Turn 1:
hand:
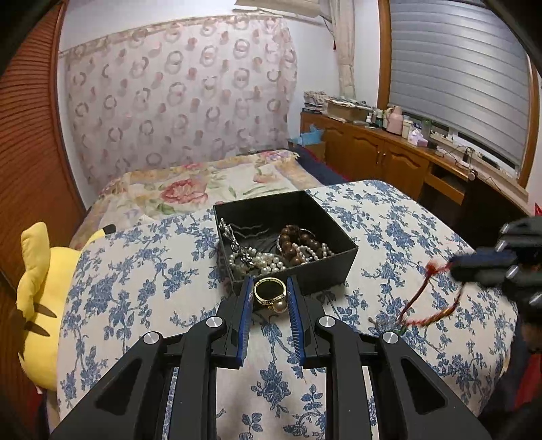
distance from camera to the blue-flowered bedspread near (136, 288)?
0.214 m
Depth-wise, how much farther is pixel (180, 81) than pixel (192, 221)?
1.063 m
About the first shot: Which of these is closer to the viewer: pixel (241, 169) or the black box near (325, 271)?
the black box near (325, 271)
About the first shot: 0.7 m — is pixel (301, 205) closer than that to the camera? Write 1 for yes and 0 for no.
1
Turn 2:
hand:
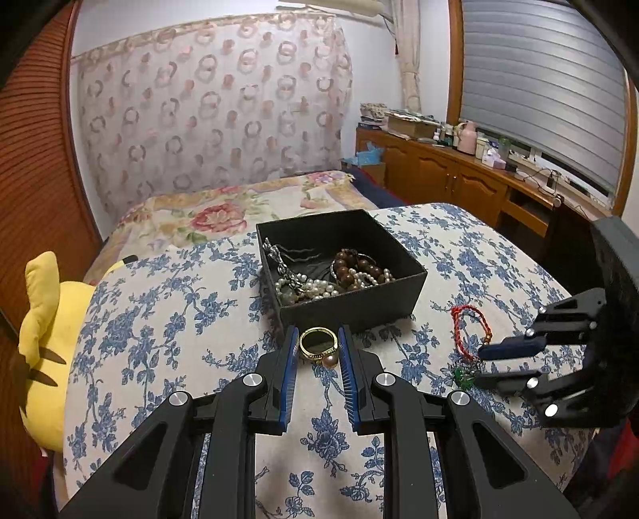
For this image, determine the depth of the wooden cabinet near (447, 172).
1.320 m
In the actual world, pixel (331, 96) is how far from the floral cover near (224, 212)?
1.504 m
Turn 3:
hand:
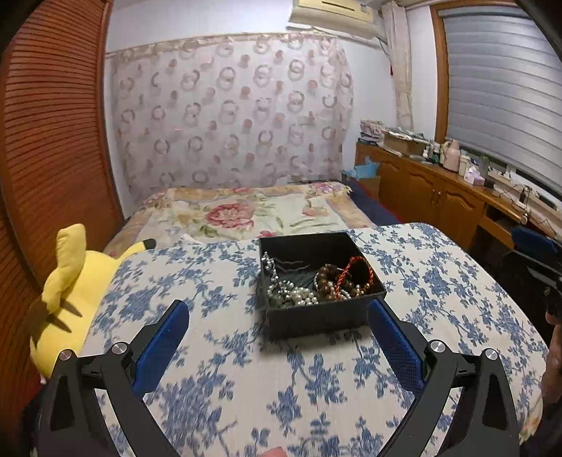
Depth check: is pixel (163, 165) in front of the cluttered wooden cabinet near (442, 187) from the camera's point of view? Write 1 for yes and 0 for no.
0
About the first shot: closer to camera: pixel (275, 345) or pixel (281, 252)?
pixel (275, 345)
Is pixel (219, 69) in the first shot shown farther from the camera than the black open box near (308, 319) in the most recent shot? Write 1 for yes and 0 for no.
1
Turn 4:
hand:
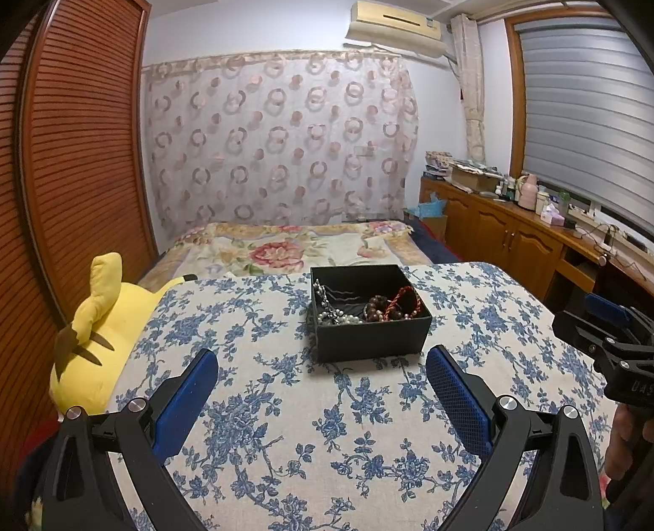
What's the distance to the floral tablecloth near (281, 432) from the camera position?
0.198 m
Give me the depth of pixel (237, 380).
0.251 m
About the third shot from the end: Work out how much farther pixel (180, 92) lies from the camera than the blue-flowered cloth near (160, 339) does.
1.049 m
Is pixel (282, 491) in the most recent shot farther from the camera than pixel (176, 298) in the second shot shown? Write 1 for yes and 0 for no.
0
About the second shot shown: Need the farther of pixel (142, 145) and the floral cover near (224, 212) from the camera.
pixel (142, 145)
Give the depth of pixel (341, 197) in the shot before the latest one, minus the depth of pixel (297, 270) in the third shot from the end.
1.037 m
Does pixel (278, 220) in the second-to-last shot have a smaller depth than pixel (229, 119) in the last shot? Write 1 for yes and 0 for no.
1
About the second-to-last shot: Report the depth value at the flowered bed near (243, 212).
1.151 m
